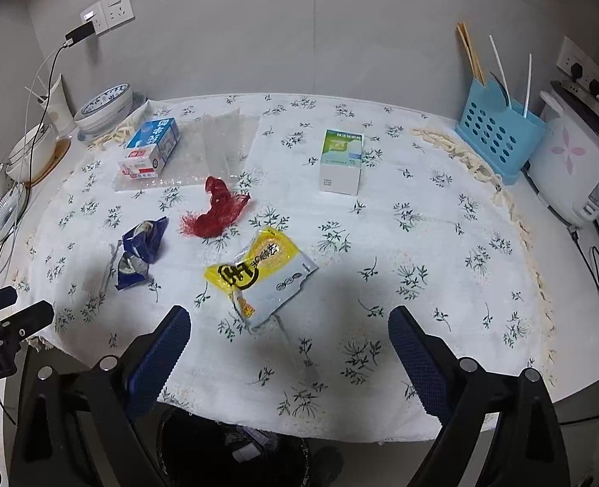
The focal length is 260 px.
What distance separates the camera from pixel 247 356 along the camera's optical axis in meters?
0.223

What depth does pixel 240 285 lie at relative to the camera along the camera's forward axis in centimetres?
25.1

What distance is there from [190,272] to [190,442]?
42.6 cm

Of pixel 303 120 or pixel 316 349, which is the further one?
pixel 303 120

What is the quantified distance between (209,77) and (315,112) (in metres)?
0.253

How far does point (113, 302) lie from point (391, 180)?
39.3cm

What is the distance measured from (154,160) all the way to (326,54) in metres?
0.358

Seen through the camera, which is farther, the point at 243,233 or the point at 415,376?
the point at 243,233

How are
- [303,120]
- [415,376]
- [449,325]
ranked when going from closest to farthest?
[415,376] → [449,325] → [303,120]

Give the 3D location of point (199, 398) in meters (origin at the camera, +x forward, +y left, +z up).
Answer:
(0.196, 0.091, -0.143)

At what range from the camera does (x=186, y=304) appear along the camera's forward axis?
0.810 ft

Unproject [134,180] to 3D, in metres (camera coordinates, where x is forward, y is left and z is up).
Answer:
(0.347, 0.261, 0.099)

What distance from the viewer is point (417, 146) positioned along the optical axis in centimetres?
38.5

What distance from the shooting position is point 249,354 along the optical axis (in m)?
0.224

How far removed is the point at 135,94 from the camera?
0.468m

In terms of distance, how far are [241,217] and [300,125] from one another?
210mm

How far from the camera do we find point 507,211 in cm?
31.1

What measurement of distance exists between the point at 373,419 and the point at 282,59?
0.568 metres

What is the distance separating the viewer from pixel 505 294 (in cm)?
24.5

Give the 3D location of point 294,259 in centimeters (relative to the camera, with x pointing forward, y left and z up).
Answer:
(26.5, 0.5, -1.7)

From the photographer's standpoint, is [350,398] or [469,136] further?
[469,136]

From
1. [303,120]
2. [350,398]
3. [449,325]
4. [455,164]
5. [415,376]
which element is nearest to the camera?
[415,376]

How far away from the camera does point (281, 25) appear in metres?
0.351
